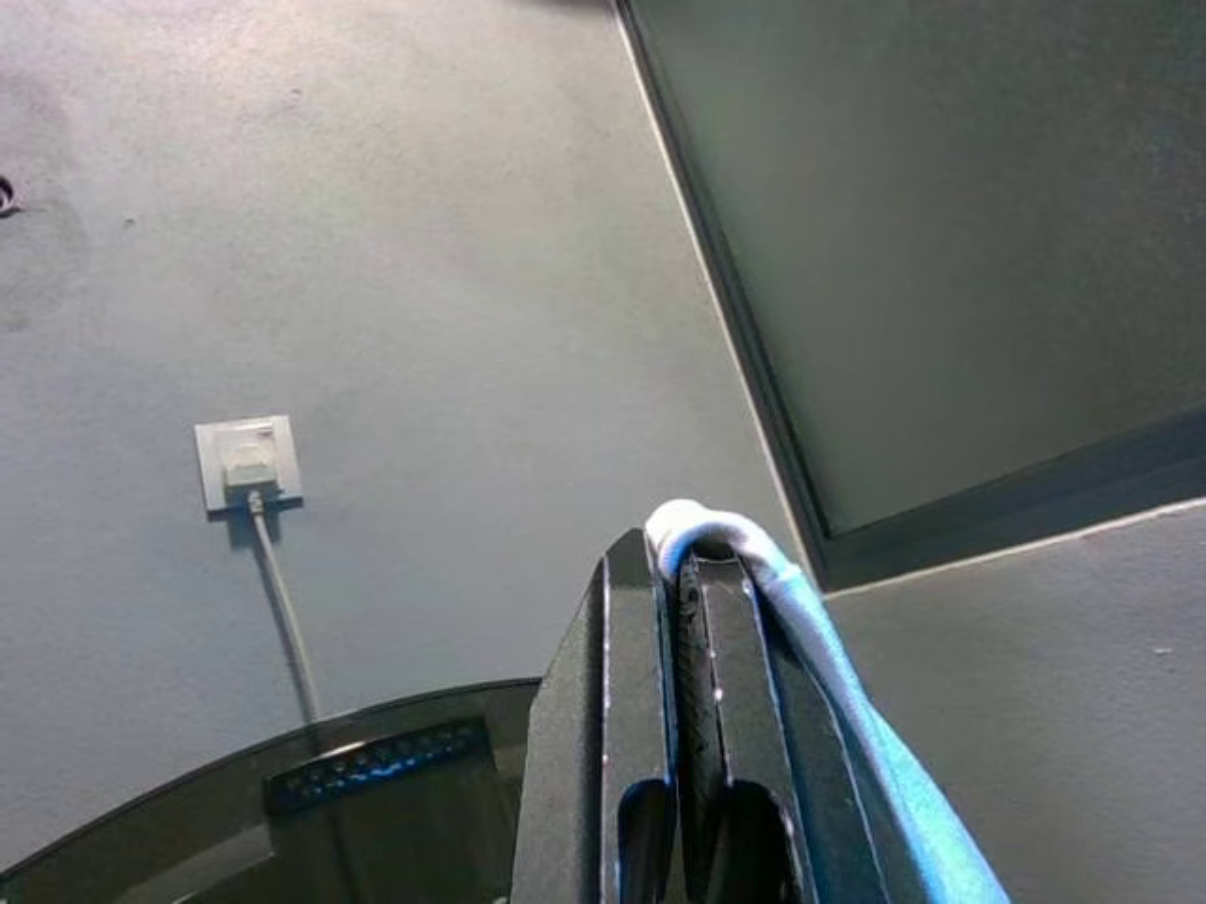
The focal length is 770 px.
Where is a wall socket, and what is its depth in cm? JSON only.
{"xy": [244, 464], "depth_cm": 72.0}
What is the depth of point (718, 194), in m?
1.086
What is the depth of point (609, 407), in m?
0.918
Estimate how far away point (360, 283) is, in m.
0.841
